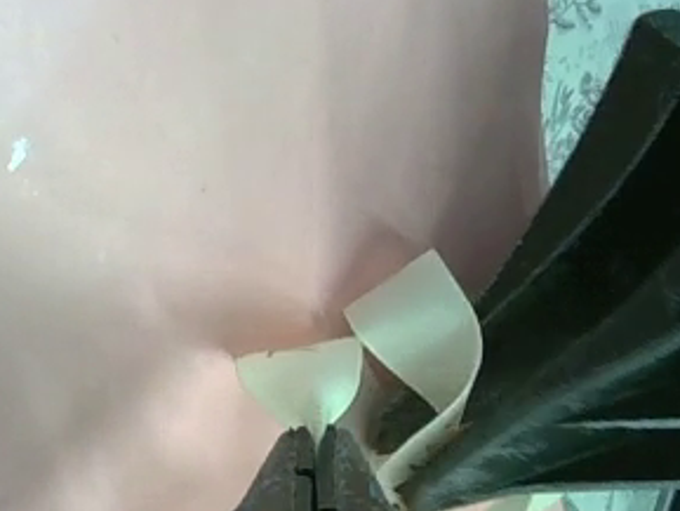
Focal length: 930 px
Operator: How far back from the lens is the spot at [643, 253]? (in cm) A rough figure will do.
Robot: approximately 22 cm
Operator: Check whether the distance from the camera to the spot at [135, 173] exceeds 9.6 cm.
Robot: yes
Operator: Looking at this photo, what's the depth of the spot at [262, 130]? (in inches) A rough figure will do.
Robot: approximately 7 in
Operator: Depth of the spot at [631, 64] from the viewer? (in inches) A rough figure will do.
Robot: approximately 8 in
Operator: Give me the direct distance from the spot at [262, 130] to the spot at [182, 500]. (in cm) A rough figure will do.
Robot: approximately 7 cm
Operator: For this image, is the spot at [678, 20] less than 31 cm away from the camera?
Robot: yes
